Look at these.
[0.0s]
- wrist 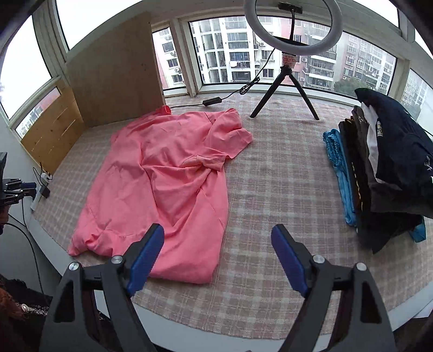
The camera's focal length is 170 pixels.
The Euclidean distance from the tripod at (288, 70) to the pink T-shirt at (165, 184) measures 43 centimetres.
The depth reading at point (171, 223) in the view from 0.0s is 30 centimetres.
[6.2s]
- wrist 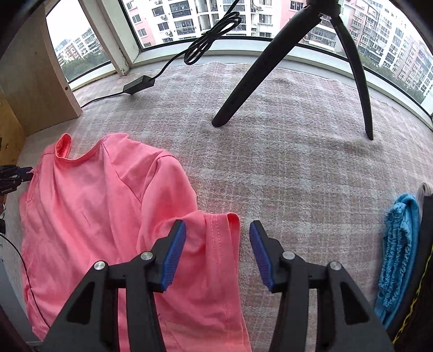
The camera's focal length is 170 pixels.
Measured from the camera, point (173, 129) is 18 centimetres away.
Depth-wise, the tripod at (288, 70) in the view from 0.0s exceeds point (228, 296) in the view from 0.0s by 13 centimetres.
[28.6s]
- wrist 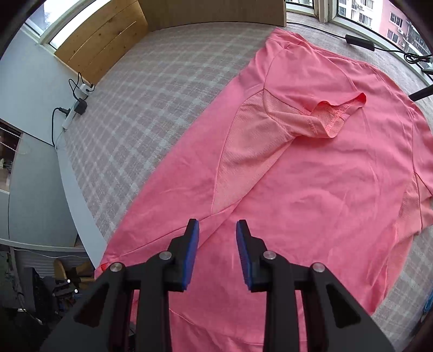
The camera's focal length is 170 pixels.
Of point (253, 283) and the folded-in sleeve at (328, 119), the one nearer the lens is point (253, 283).
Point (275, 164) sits 17 centimetres from the camera.
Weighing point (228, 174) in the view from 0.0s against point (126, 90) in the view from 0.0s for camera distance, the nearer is point (228, 174) in the view from 0.0s.
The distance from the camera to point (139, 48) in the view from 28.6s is 41 centimetres.
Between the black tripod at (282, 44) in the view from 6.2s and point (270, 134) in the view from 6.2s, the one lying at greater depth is point (270, 134) in the view from 6.2s.
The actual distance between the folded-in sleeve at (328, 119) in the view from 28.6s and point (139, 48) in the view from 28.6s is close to 64 centimetres.
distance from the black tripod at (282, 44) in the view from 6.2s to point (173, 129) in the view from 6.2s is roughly 15 centimetres
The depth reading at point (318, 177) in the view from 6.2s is 14 centimetres.
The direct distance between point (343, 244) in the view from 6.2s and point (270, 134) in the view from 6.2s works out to 13 centimetres.
